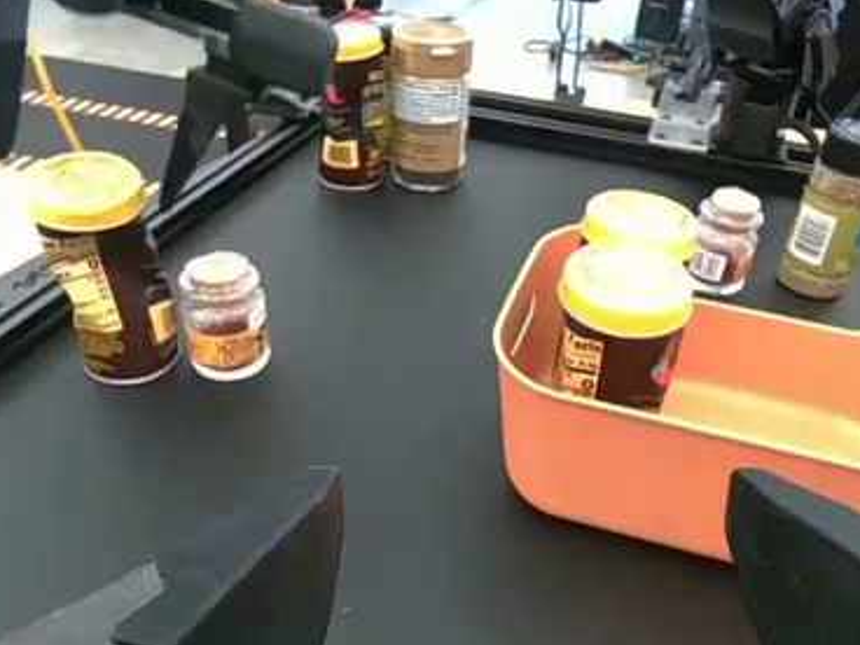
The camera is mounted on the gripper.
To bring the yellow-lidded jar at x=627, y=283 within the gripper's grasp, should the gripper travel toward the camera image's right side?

Yes

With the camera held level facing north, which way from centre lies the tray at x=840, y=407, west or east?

East

